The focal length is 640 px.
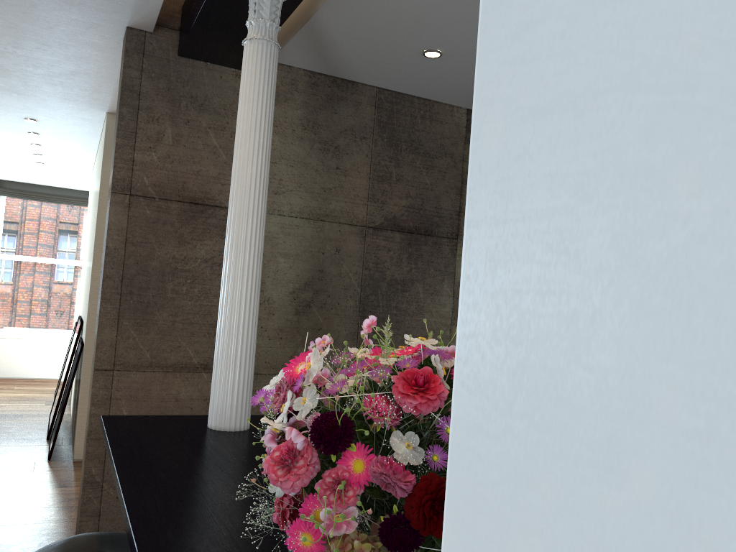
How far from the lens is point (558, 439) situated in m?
0.27

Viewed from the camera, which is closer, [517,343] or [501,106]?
[517,343]

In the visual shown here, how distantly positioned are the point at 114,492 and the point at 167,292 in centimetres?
117

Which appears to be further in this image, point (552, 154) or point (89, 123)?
point (89, 123)

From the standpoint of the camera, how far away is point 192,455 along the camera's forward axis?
221 centimetres

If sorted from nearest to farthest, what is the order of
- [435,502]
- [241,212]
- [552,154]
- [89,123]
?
[552,154], [435,502], [241,212], [89,123]

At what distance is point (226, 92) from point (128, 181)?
2.67 feet

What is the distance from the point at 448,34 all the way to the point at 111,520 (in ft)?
10.8

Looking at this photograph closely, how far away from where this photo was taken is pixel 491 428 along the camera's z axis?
314 mm

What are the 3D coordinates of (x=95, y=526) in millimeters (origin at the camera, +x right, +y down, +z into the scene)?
(-1529, 1404, 3574)

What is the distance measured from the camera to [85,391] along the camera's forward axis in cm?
543

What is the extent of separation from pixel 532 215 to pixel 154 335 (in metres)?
3.69

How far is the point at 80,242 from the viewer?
33.9ft

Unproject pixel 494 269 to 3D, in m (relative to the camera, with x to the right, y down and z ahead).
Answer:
(0.06, 0.00, 0.32)

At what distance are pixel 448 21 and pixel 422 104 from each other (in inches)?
48.2

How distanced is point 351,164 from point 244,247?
175 cm

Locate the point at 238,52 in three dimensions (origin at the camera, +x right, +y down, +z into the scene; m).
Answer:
(-0.74, -1.29, 3.67)

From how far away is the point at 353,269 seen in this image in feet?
14.0

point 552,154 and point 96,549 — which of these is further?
point 96,549

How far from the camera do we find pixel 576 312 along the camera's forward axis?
27cm

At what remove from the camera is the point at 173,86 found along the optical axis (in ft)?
12.4

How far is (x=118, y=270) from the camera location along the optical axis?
3.64 meters

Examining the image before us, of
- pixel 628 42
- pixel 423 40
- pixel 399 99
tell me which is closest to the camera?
pixel 628 42
